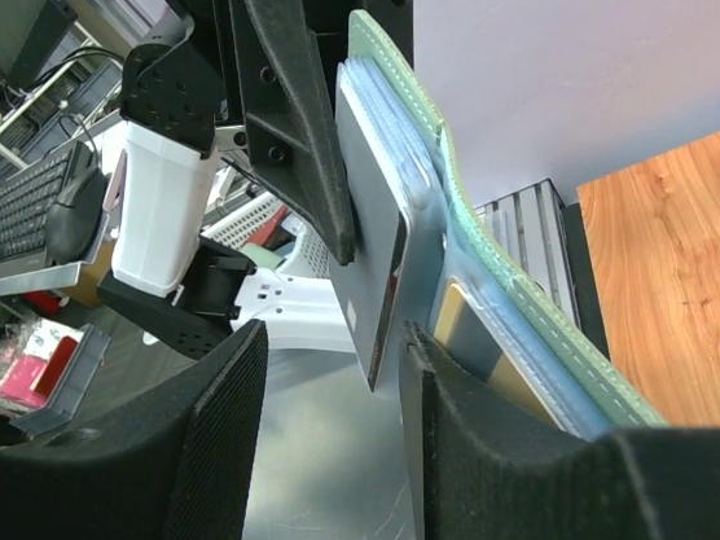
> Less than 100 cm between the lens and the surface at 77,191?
yes
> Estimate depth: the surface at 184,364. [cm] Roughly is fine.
In camera coordinates, the surface at 184,364 has a depth of 273 cm.
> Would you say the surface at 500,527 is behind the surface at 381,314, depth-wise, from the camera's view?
no
